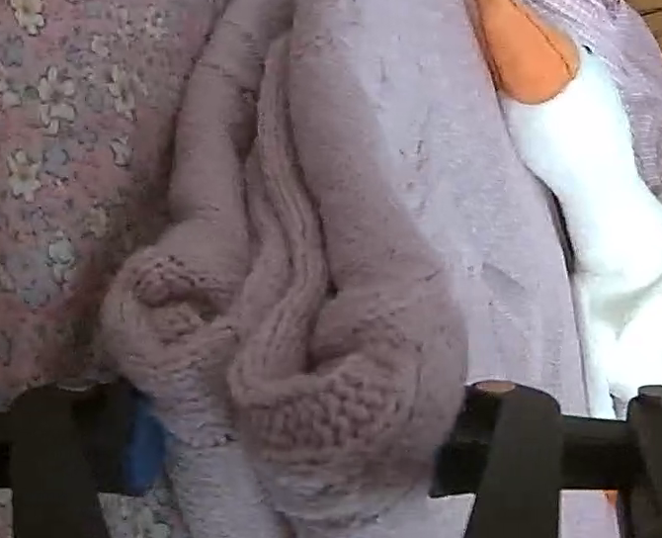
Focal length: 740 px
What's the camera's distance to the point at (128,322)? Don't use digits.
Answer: twelve centimetres
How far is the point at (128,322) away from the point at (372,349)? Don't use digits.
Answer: four centimetres
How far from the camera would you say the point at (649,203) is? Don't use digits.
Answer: eighty-five centimetres
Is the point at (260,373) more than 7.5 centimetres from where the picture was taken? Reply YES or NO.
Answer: YES
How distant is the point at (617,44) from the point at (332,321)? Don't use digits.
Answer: ninety-nine centimetres
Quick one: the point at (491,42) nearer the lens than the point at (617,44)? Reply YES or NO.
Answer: YES
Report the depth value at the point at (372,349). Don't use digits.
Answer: twelve centimetres
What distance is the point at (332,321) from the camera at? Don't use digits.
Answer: twelve centimetres
